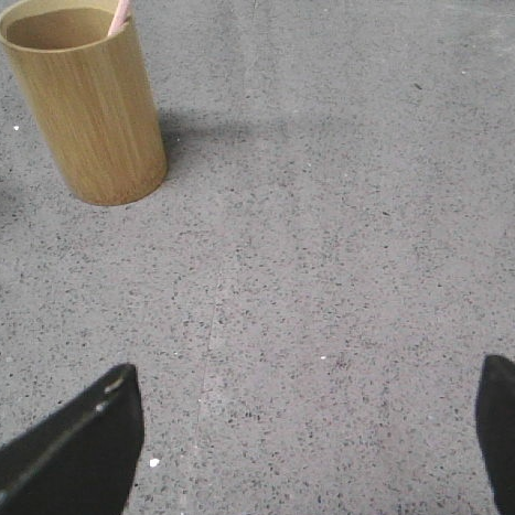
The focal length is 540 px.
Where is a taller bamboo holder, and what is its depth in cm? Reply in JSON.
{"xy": [83, 79], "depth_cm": 32.9}
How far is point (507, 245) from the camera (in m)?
0.400
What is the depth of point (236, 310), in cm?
35.9
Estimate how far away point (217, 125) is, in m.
0.483
